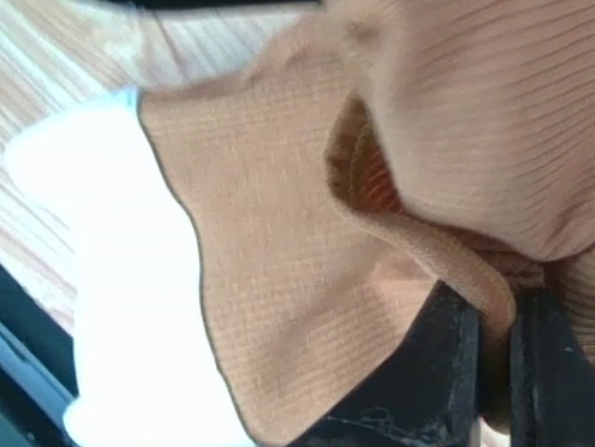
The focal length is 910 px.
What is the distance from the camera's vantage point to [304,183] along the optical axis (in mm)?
181

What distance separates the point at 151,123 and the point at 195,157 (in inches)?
0.50

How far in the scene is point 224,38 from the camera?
0.209 metres

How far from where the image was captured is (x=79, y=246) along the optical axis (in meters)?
0.223

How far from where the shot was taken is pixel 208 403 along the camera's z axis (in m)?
0.209

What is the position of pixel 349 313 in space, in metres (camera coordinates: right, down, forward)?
(0.011, 0.018, 0.185)

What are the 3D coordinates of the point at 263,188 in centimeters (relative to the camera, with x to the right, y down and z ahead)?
(-0.6, -0.7, 18.7)

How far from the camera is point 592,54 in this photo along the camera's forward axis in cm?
11.1

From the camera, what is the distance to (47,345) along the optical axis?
0.273 m

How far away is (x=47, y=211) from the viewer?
25.4cm

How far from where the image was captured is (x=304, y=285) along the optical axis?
0.614ft

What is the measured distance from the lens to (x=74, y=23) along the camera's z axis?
232 millimetres

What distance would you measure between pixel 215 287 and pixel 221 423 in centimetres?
3.1

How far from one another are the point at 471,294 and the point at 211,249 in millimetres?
86

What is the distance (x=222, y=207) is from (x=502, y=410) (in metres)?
0.107

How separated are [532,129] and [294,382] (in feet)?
0.316

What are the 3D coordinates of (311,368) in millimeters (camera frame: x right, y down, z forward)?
(4, 30, 191)

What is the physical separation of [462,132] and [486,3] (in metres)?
0.017
